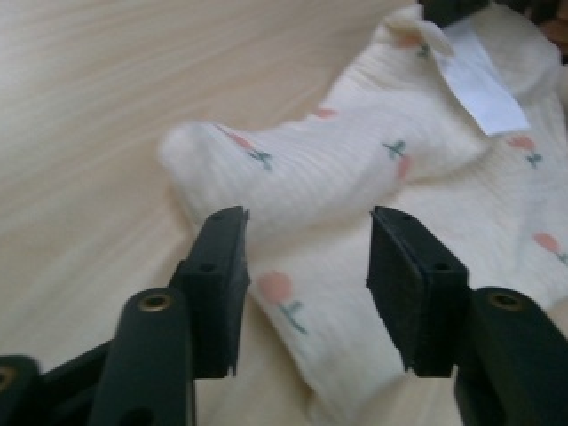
What's the z-distance of point (245, 334) from the camera? Answer in a sentence. I'd estimate 6.2 inches.
farther from camera: point (311, 389) or point (176, 47)? Tell me briefly. point (176, 47)
Check whether the distance from the camera to point (451, 144) exceeds 6.4 inches. Write 1 for yes and 0 for no. 1
Estimate the real-world distance between point (563, 219) and point (451, 144). Tell me briefly. Roughly 3.7 inches in a straight line.
Which one is closer up, point (563, 219) or point (128, 364)? Tell me briefly. Should be point (128, 364).
